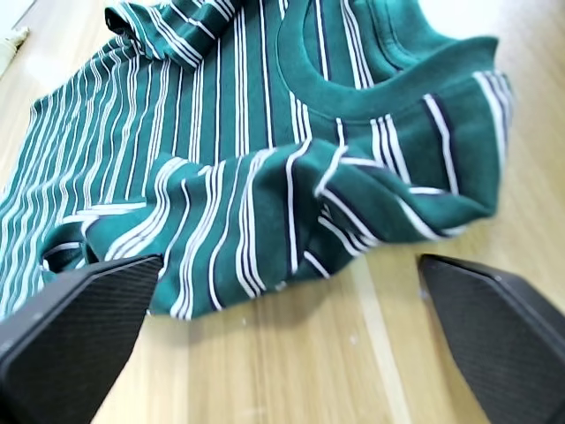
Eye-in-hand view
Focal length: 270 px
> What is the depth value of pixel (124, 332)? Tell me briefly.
It's about 3.0 in away.
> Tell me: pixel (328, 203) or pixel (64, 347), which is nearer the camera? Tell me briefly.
Pixel (64, 347) is in front.
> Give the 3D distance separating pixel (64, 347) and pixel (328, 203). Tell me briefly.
3.0 in or so.
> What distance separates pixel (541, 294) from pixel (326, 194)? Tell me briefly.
It's about 2.3 in.
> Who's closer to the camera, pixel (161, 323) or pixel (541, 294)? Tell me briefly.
It's pixel (541, 294).
